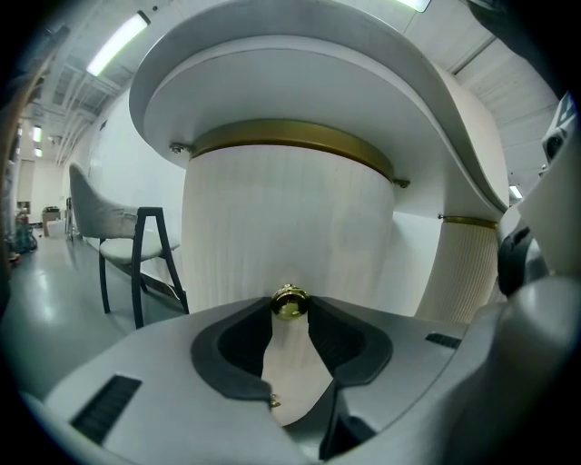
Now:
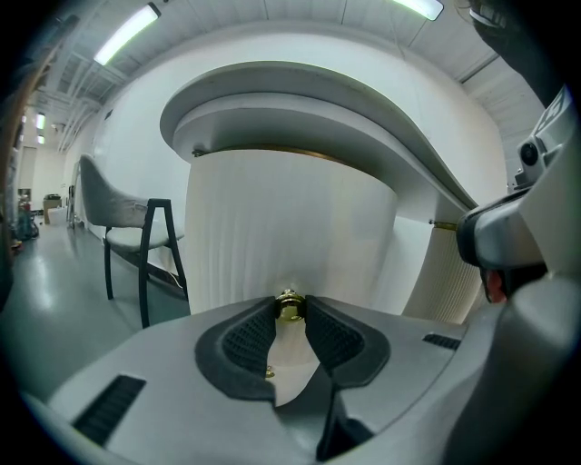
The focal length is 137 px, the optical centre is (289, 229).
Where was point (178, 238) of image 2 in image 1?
[173, 248]
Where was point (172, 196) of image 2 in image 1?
[166, 205]
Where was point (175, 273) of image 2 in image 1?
[172, 284]
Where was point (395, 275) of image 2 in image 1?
[404, 278]
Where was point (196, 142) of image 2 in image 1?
[172, 131]
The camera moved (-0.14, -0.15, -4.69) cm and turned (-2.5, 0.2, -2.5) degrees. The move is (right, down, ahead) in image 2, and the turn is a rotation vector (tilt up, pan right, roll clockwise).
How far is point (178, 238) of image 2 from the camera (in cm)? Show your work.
In image 1: (173, 248)
Lens distortion: too large to triangulate
Depth ≈ 67.4 cm
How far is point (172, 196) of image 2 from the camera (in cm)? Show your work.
In image 1: (166, 205)
Lens distortion: too large to triangulate
Depth ≈ 74.6 cm
